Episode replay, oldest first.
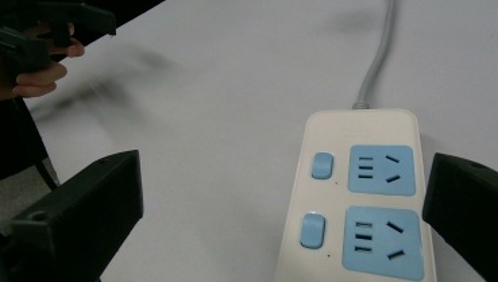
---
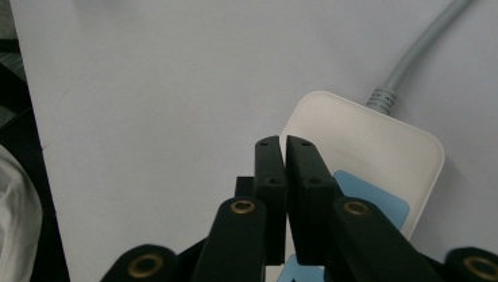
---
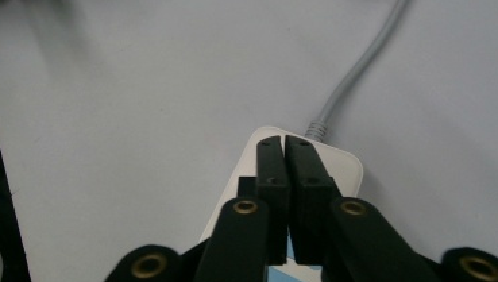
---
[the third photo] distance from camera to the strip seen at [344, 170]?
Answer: 16.5 centimeters.
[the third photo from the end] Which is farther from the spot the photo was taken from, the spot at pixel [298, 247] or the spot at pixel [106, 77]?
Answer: The spot at pixel [106, 77].
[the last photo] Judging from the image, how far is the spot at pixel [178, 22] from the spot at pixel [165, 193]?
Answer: 16.2 centimeters.
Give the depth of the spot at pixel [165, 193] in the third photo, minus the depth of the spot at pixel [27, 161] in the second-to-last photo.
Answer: -14.3 centimeters.
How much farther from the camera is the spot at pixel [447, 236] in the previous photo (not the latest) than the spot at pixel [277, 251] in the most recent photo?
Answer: 6.9 centimeters.
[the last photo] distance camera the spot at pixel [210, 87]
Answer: 23.7 centimeters.
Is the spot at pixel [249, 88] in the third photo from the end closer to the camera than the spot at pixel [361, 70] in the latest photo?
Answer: No.
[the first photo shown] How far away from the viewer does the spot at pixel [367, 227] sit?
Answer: 14.5 centimeters.
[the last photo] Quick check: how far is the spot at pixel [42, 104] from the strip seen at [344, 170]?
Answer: 26.0 centimeters.
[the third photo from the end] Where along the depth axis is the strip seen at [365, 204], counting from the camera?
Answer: 15.4 centimeters.
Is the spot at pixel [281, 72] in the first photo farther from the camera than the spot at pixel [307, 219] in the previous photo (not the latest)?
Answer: Yes.
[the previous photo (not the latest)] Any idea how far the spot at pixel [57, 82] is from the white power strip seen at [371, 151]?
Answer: 23.9 centimeters.
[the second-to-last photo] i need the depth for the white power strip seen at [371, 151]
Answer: 13.3 centimeters.
